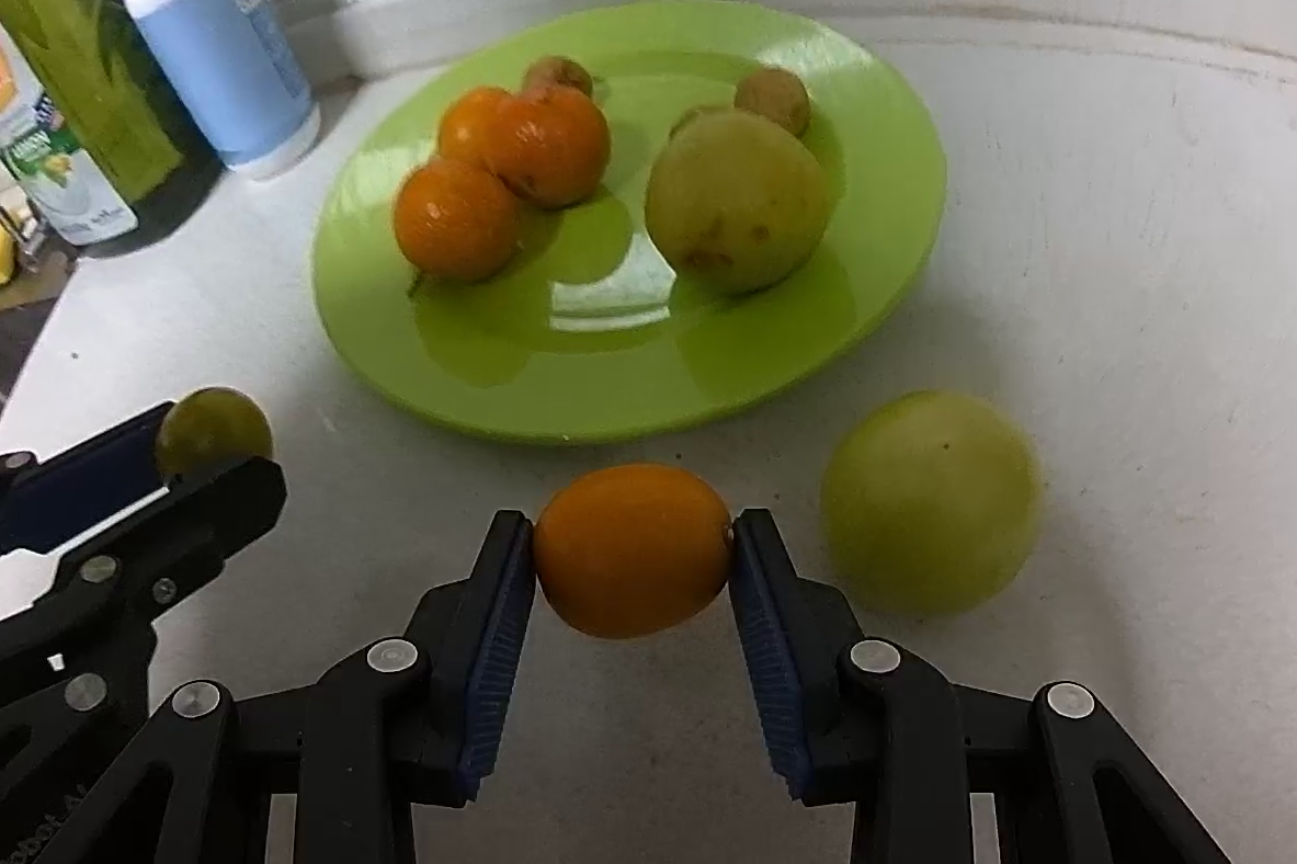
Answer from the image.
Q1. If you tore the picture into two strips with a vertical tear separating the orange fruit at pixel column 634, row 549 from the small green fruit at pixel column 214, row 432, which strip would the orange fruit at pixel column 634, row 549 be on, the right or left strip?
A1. right

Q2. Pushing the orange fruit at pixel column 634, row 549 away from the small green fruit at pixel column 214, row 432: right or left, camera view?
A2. right

